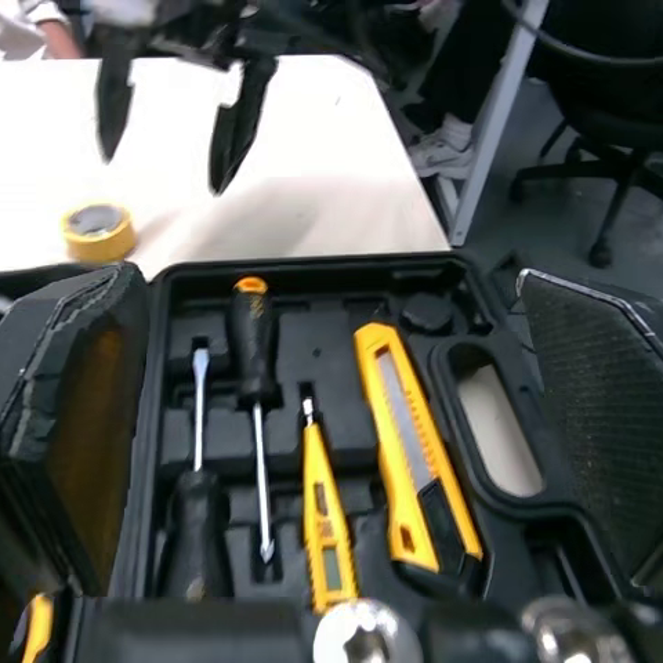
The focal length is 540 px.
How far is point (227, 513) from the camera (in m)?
0.23
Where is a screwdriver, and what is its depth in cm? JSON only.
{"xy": [250, 321], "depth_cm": 28.0}
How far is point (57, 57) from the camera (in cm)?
87.6
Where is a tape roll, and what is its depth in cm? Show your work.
Location: (100, 235)
Edge pixels: (68, 241), (131, 226)
Size in the image = √((131 - 68)² + (241 - 226)²) = 65 px
Physical size ≈ 4.0 cm
Depth = focal length × physical size / size in the image = 540 × 4.0 / 65 = 33.2 cm
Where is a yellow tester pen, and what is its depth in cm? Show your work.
Location: (326, 537)
Edge pixels: (304, 507), (340, 502)
Size in the image = √((340 - 304)² + (507 - 502)²) = 36 px
Physical size ≈ 1.5 cm
Depth = focal length × physical size / size in the image = 540 × 1.5 / 36 = 22.5 cm
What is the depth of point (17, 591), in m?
0.06
